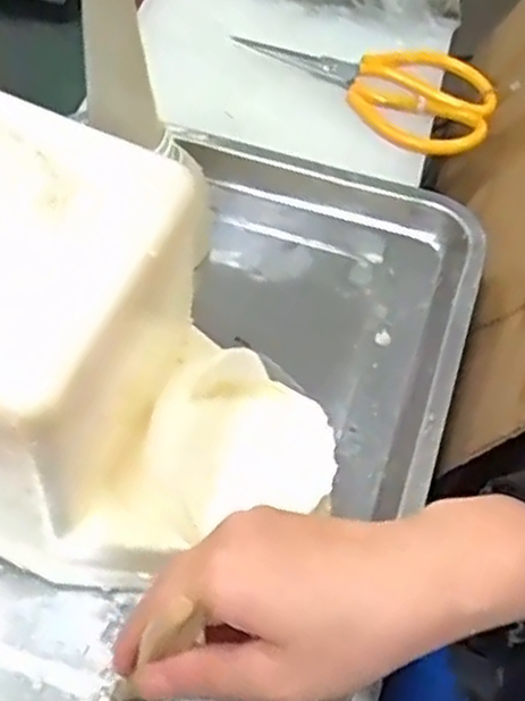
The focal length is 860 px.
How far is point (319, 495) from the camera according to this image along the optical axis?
1.252 feet

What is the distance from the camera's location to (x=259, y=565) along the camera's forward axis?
29.1cm

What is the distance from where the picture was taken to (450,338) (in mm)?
485

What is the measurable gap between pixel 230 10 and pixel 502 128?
237mm

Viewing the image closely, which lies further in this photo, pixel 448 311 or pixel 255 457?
pixel 448 311

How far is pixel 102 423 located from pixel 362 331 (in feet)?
0.66

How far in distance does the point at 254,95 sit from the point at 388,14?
13.3 centimetres

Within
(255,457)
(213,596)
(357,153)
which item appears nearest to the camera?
(213,596)

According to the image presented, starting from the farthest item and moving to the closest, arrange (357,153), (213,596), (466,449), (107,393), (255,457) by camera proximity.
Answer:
(357,153) → (466,449) → (255,457) → (107,393) → (213,596)

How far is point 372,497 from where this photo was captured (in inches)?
17.50

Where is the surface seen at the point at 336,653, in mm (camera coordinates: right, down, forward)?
(25, 101, 287)

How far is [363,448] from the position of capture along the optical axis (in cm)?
45.9

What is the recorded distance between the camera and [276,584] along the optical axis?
28.9cm

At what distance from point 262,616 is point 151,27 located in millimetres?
499

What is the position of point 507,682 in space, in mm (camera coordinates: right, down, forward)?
(91, 123, 319)

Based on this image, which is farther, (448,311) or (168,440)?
(448,311)

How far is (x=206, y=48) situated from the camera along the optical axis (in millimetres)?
634

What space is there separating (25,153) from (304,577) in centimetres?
19.2

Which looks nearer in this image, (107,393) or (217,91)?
(107,393)

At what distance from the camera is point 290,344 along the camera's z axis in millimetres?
495

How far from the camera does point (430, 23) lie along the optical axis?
65.6 cm

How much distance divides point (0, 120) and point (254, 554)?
195 millimetres

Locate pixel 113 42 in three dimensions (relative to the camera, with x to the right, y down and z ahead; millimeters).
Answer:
(-73, -151, 419)
